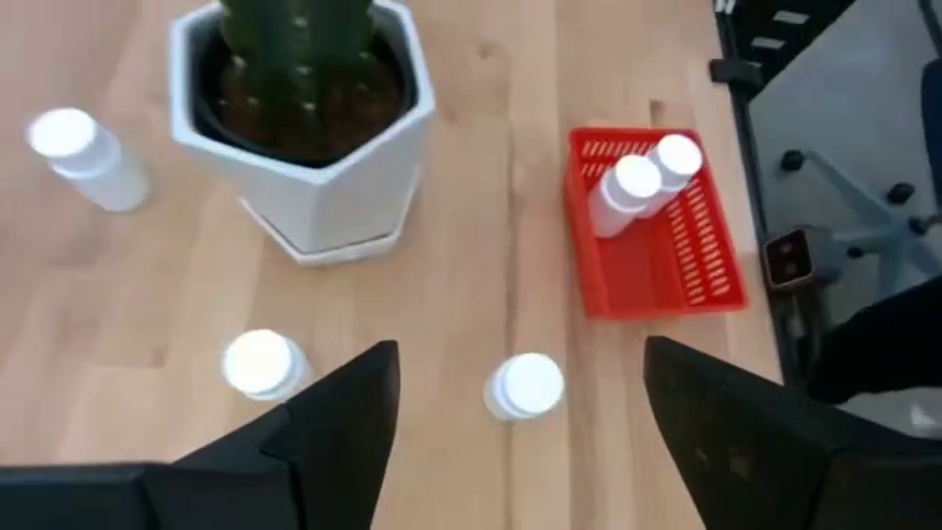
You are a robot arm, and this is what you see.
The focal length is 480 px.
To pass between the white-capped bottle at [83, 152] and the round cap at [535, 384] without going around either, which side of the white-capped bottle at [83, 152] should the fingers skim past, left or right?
Right
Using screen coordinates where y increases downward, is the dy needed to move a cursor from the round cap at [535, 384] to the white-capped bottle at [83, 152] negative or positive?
Negative
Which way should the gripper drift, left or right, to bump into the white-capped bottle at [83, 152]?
Left
